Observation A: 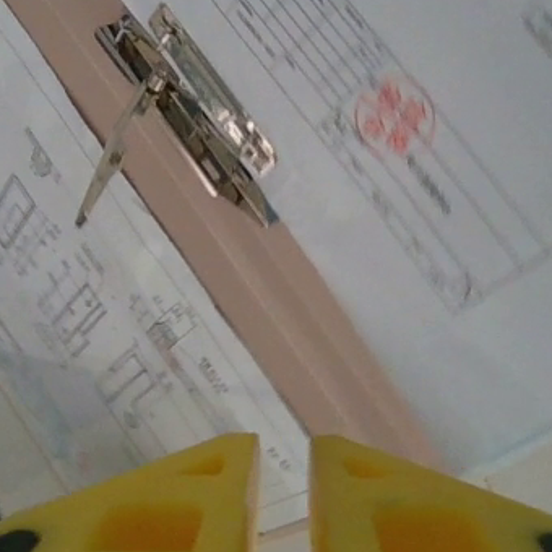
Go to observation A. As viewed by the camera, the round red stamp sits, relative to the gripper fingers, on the right.
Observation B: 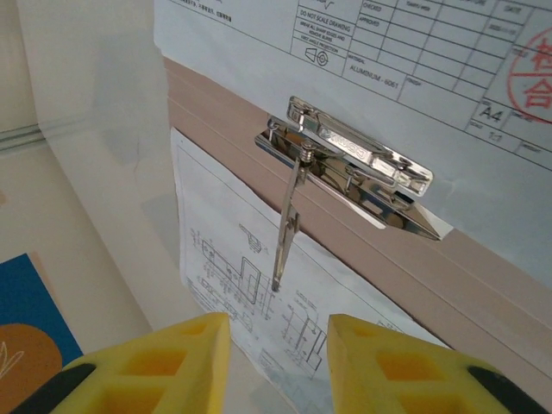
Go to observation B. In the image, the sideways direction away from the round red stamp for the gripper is left.
